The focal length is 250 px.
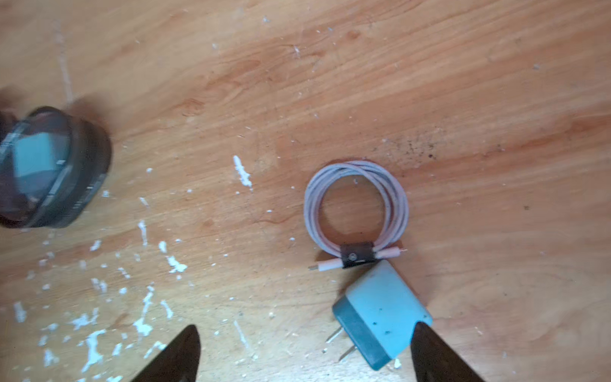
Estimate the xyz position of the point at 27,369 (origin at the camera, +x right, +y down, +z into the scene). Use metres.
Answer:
(-0.254, 0.153, 0.234)

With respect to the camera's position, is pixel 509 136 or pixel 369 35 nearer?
pixel 509 136

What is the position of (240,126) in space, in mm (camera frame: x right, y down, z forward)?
(-55, -51, 216)

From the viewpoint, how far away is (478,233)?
0.533 feet

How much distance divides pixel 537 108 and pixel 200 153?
249 millimetres

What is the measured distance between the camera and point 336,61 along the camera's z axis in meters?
0.202

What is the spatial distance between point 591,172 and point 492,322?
0.339 ft

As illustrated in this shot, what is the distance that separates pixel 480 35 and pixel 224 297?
10.21 inches

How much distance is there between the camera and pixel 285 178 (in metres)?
0.200

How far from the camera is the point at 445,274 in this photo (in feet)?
0.538

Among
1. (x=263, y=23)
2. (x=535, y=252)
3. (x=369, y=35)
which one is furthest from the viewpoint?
(x=263, y=23)

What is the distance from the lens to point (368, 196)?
0.183m

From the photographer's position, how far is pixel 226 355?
0.192 m

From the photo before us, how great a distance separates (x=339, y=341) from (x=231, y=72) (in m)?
0.219

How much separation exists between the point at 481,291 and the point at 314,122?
156mm

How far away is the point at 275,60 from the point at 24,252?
0.304m

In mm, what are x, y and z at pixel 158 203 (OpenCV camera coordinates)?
(-129, 10, 225)

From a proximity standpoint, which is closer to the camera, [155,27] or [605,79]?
[605,79]

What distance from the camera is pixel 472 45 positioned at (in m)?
0.179

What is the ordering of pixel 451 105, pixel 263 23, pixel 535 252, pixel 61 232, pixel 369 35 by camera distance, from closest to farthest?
pixel 535 252, pixel 451 105, pixel 369 35, pixel 263 23, pixel 61 232

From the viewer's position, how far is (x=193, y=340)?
0.090m

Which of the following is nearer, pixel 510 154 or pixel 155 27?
pixel 510 154

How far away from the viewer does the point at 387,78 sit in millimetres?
191
